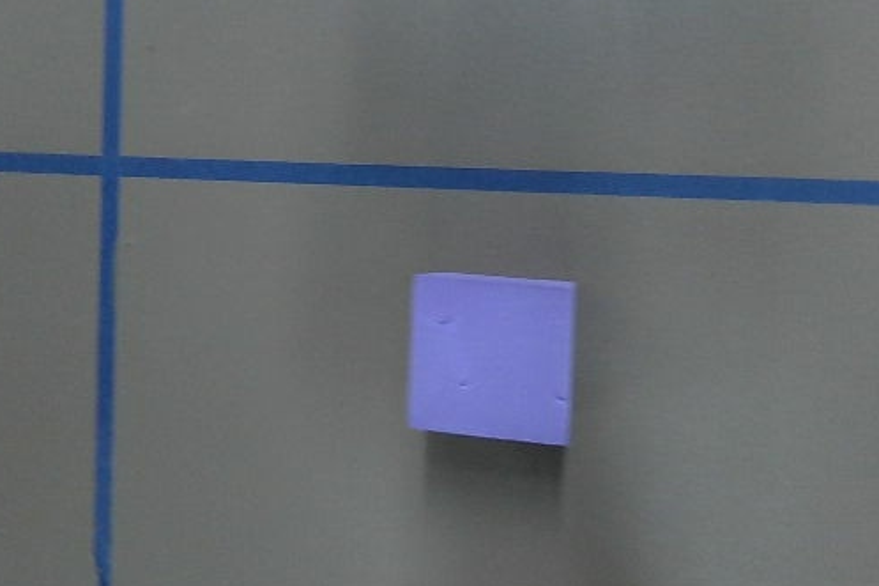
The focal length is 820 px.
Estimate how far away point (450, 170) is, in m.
0.373
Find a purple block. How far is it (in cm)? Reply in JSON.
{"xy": [492, 337], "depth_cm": 31.1}
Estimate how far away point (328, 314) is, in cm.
38.7
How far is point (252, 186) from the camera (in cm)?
39.3
